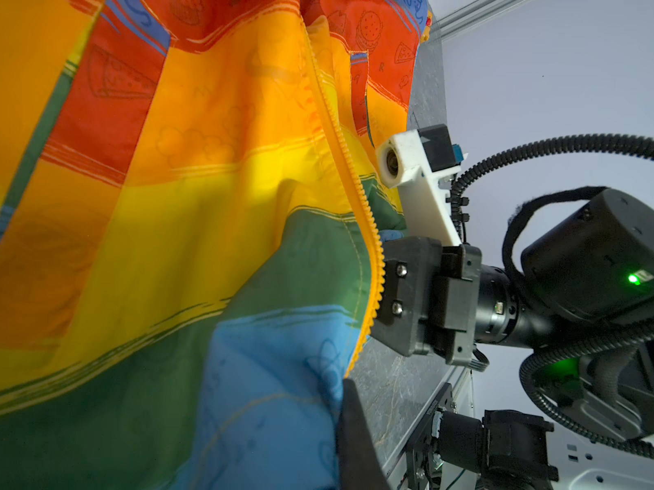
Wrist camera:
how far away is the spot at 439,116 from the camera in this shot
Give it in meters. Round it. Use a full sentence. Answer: The estimated depth of the spot at 439,116 from the camera is 0.61 m.
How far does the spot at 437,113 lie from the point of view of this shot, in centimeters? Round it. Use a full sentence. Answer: The spot at 437,113 is at a depth of 60 cm.
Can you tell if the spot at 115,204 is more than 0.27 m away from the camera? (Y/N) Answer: N
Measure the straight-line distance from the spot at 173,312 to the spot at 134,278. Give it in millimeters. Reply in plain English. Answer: Straight-line distance, the spot at 173,312 to the spot at 134,278: 22 mm.
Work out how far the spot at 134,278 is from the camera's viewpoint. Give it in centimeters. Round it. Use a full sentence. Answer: The spot at 134,278 is at a depth of 12 cm.
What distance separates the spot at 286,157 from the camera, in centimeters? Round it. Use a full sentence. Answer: In this image, the depth of the spot at 286,157 is roughly 14 cm.
